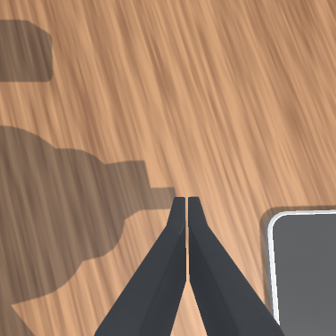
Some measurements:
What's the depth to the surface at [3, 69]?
21.7 centimeters
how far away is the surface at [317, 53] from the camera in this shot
22.1 centimeters
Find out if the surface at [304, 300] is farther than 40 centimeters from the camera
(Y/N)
N
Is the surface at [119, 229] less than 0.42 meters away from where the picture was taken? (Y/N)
Y
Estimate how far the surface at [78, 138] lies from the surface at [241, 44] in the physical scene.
10.8 centimeters
